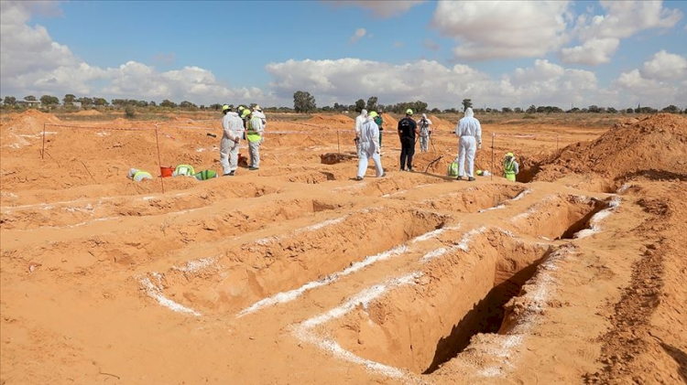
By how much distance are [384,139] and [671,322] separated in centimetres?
2489

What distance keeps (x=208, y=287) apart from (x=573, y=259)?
16.2 ft

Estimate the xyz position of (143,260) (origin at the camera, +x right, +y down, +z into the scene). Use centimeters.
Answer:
(-282, 95, 592)

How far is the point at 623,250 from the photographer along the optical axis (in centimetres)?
618

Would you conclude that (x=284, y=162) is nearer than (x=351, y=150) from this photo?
Yes

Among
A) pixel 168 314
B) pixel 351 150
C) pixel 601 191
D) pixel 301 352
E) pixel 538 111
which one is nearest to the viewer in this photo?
pixel 301 352

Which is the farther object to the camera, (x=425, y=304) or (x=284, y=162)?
(x=284, y=162)

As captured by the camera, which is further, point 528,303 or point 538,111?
point 538,111

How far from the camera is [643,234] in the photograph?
22.3 feet

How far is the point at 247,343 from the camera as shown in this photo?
3.87 meters

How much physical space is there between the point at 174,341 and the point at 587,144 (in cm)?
1546

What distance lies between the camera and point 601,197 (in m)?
9.45

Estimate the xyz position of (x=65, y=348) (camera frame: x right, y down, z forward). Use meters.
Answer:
(-2.47, 1.39, 3.73)

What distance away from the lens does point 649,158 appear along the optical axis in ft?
42.3

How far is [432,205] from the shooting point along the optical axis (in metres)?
8.70

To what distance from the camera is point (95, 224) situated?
6480mm

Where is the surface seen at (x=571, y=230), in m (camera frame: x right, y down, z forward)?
(4.92, 0.83, 9.09)

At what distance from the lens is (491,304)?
21.1ft

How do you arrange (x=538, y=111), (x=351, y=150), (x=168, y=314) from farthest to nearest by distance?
(x=538, y=111)
(x=351, y=150)
(x=168, y=314)

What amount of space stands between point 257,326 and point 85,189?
7.88 m

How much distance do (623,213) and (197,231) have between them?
26.1 feet

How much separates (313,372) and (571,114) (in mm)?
60466

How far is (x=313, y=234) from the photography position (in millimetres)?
6668
